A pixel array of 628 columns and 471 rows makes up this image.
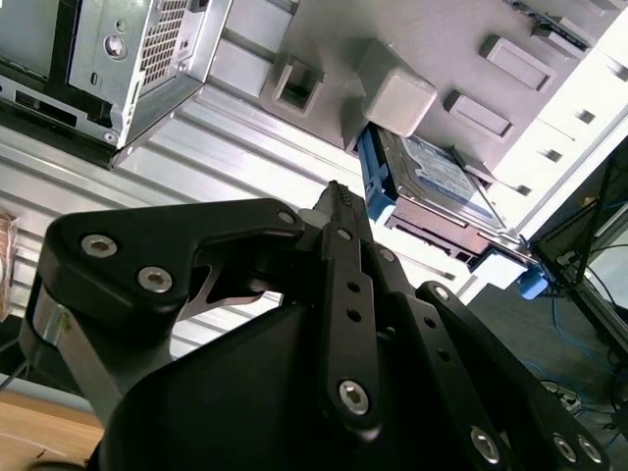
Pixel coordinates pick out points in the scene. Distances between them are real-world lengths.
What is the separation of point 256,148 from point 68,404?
79.1 centimetres

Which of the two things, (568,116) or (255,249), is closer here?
(255,249)

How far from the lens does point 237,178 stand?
1.228 ft

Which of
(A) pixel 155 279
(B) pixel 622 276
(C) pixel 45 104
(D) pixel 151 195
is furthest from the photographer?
(B) pixel 622 276

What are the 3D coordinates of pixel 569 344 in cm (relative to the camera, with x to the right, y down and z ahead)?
(109.6, 47.7, 163.9)

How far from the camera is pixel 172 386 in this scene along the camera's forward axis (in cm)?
6.0

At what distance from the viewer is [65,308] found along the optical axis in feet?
0.242

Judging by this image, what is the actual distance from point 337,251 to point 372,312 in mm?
25

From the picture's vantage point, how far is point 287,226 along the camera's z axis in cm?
11.2

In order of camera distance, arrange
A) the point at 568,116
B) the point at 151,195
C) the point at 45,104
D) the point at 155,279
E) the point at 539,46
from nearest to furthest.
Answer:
the point at 155,279, the point at 45,104, the point at 539,46, the point at 568,116, the point at 151,195

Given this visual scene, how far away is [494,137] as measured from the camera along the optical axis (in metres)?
0.330

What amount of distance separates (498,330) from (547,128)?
147.0cm

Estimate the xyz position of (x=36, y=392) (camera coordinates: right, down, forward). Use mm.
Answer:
(-572, 329, 797)

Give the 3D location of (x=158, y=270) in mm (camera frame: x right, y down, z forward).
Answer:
(-30, 7, 76)

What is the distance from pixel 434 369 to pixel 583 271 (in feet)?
3.970

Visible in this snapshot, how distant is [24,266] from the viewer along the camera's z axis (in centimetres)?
43.6

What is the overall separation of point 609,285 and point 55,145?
159.1 cm

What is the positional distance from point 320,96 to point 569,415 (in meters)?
0.292

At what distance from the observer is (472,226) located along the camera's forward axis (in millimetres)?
219

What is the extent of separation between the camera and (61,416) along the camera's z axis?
793 mm

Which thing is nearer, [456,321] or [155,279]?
[155,279]

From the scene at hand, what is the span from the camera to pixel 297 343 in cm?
8.0

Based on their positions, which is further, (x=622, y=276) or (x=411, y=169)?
(x=622, y=276)
